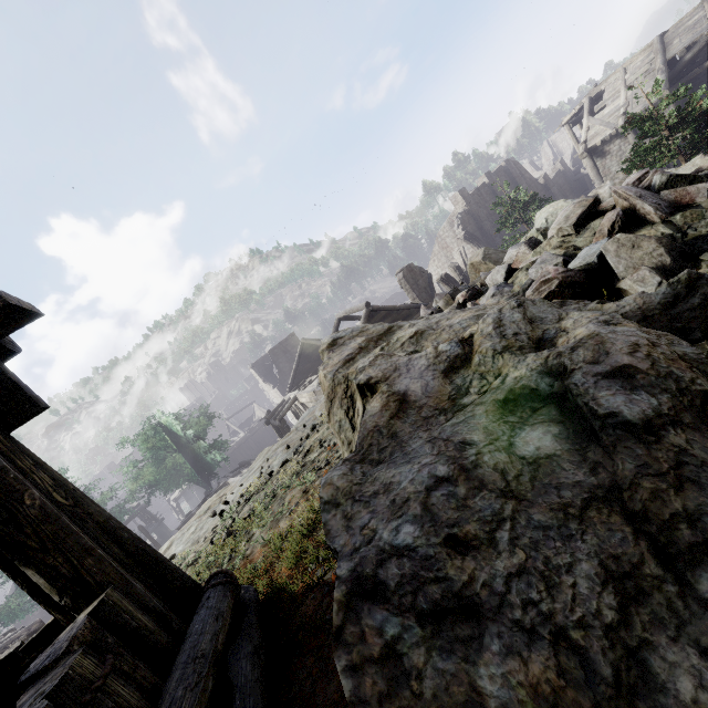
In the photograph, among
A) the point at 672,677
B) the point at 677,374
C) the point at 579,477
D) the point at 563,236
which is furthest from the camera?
the point at 563,236

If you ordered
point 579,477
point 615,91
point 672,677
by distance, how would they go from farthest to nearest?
1. point 615,91
2. point 579,477
3. point 672,677

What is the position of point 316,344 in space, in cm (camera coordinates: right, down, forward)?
(-352, -89, 3362)

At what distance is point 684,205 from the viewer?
12.5ft

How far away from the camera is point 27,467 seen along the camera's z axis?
2.32 metres

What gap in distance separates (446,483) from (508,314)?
1848 mm

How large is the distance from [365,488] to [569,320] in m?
2.02

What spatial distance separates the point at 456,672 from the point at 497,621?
0.19m

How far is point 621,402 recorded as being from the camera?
159 centimetres

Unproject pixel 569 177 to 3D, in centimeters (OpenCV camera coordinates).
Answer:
(2712, -2224, 4462)

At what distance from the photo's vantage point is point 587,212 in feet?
15.4

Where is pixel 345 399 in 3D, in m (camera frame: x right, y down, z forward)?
(-0.08, 0.42, 3.22)

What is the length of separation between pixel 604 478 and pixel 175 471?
35032mm

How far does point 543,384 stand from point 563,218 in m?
3.95

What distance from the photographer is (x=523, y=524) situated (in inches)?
52.0

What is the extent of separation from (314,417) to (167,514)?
6937 cm

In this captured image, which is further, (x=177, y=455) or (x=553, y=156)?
(x=553, y=156)

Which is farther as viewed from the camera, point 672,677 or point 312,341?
point 312,341

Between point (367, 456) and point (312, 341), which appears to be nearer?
point (367, 456)

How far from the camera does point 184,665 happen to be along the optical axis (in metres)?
1.78

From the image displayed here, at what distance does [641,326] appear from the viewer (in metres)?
2.26

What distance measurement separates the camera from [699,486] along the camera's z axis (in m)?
1.29

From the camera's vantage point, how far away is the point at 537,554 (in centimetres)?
123
